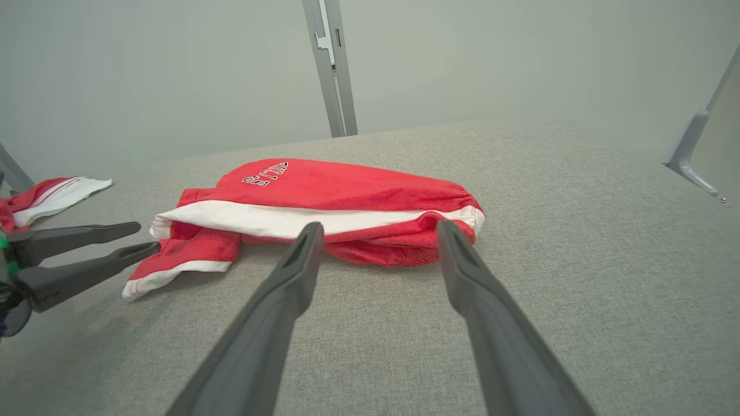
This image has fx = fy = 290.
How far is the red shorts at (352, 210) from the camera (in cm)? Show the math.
True size ≈ 28.7 cm
Edges: (151, 235), (473, 196)
Size in the image = √((473 − 151)² + (235 − 196)²) = 324 px
Distance = focal length × true size / size in the image = 290 × 28.7 / 324 = 25.7 cm
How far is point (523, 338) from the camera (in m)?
0.063
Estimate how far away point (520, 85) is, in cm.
73.4
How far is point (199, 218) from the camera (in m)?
0.249
